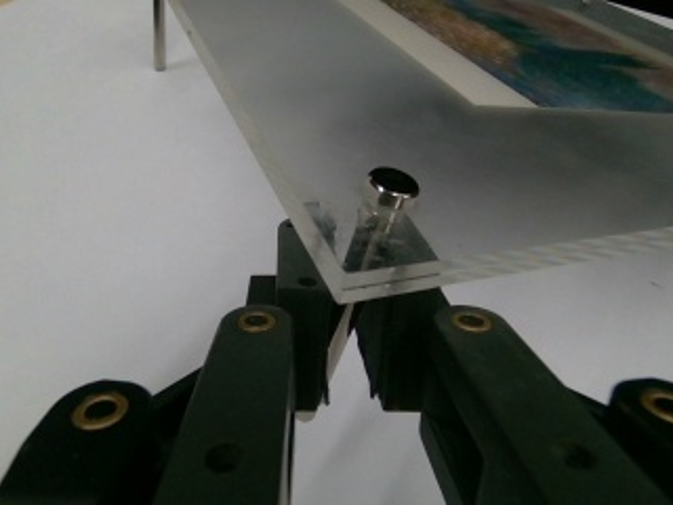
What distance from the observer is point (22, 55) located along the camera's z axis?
24.0cm

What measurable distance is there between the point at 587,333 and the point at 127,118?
0.22m

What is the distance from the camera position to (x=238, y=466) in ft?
0.16

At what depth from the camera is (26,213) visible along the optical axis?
0.17m

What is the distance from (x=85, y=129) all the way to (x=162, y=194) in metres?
0.06

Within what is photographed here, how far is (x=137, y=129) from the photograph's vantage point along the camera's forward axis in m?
0.21

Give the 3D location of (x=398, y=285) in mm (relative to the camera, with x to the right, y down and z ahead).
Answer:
(10, 6, 78)

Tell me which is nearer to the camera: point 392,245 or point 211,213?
point 392,245

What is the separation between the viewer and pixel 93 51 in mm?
251

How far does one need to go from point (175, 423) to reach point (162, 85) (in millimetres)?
221

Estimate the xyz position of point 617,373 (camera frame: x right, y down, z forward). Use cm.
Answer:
(9.8, 4.3, 16.6)

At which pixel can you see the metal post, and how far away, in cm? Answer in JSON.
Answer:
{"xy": [392, 190], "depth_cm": 8.4}

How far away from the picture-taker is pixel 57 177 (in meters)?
0.19

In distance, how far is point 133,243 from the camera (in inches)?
6.78

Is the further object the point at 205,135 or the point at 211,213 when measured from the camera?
the point at 205,135

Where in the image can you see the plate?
[409, 116]

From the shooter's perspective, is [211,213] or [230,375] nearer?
[230,375]

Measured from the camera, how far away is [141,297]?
0.16 m

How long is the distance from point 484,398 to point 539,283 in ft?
0.47
